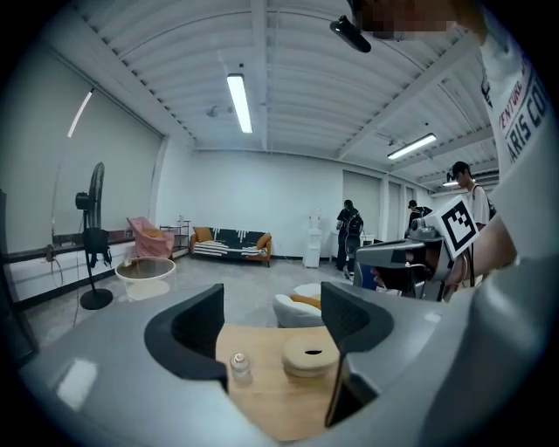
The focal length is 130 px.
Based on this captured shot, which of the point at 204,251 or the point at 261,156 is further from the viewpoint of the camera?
the point at 261,156

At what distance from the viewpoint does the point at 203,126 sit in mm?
2310

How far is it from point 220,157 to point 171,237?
7.675ft

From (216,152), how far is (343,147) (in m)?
3.31

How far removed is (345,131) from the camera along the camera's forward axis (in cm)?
223.2

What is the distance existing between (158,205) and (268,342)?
3004 mm

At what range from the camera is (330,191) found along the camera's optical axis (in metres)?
3.34

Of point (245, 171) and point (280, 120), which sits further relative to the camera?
point (245, 171)

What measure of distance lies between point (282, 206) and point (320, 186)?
3.853 feet

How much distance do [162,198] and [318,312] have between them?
3.22m

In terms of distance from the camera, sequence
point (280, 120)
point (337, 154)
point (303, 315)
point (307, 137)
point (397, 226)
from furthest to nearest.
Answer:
point (397, 226) > point (337, 154) > point (307, 137) > point (280, 120) > point (303, 315)

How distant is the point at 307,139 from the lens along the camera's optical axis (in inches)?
108.17

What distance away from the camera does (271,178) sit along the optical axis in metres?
3.24

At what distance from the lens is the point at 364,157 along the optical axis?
10.202 ft

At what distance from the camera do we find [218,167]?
3140mm

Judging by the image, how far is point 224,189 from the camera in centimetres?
315.9

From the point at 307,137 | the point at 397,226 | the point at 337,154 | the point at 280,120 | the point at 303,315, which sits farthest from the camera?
the point at 397,226

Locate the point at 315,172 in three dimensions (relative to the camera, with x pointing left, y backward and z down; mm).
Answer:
(-1067, -3310, -1335)

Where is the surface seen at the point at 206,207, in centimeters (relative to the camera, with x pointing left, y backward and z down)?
(177.2, -312.5, -37.9)

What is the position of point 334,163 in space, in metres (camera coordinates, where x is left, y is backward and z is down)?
(-1.640, -3.346, -1.652)

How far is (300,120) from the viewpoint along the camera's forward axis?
2151 millimetres

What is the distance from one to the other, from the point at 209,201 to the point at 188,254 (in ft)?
4.63

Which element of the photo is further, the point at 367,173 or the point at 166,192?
the point at 367,173
